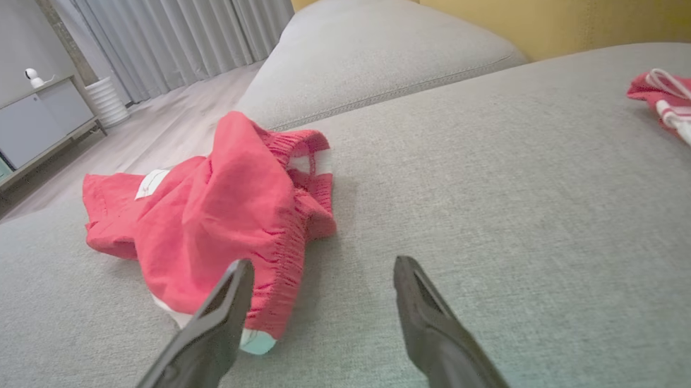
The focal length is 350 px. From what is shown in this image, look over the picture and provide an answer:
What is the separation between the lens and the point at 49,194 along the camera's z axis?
186.5cm

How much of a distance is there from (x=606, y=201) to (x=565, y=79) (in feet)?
0.630

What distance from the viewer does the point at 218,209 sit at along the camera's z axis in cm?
15.5

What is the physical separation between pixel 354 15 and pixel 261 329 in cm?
117.0

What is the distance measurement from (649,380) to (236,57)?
3.852 m

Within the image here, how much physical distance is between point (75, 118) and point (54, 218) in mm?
2700

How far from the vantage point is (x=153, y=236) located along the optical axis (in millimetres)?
187

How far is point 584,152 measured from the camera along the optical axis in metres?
0.229

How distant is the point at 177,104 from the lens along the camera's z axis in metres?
2.891

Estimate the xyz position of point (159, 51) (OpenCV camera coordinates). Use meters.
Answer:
(-1.800, -1.384, 3.429)

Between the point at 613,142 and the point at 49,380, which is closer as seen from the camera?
the point at 49,380

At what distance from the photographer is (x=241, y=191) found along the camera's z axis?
162 mm

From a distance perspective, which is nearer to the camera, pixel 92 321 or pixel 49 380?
pixel 49 380

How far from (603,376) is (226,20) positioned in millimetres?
3828

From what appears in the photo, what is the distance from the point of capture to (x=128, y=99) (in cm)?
360.7

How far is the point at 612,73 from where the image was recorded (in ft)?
1.073

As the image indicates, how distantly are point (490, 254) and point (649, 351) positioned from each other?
0.071 meters

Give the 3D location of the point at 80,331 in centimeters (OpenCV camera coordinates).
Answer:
(-17.3, 8.9, 20.2)

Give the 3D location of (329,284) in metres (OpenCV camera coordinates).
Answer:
(-0.009, 0.049, 0.185)

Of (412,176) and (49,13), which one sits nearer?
(412,176)

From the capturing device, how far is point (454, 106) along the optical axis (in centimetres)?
34.1

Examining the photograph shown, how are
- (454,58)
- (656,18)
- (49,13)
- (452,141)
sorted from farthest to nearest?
1. (49,13)
2. (454,58)
3. (656,18)
4. (452,141)

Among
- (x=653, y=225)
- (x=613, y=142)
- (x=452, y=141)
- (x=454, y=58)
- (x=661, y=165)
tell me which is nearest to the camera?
(x=653, y=225)
